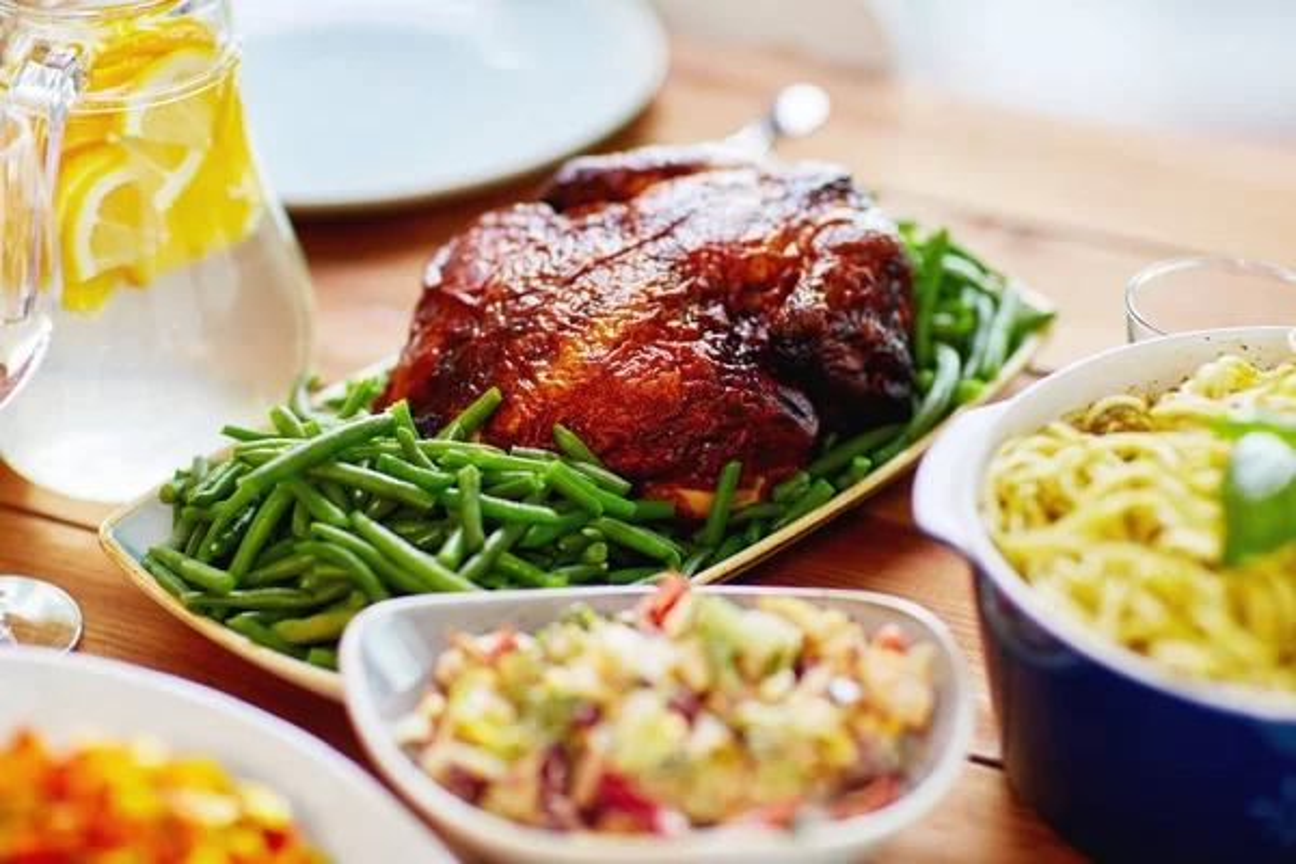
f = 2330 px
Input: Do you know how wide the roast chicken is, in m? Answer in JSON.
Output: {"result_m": 0.194}
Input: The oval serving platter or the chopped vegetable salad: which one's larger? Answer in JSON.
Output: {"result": "oval serving platter"}
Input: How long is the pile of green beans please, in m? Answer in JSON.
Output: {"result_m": 0.338}
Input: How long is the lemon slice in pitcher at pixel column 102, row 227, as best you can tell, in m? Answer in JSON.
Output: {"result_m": 0.062}
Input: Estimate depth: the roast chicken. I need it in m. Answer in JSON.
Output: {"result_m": 0.892}
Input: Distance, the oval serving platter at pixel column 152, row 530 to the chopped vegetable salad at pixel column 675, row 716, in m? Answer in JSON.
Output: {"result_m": 0.260}
